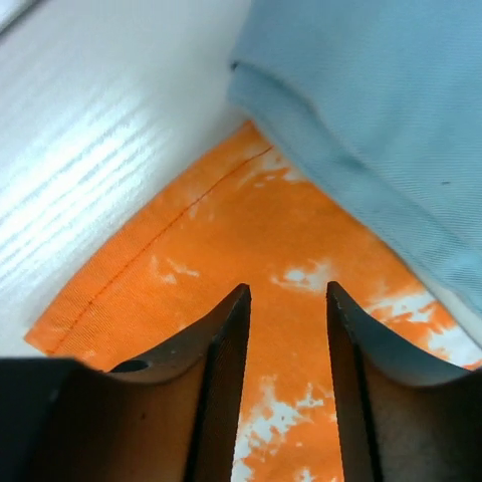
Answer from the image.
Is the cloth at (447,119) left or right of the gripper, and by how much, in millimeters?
right: 73
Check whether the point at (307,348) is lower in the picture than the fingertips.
yes
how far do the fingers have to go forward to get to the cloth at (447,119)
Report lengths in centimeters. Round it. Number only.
7
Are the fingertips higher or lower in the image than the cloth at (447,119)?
lower
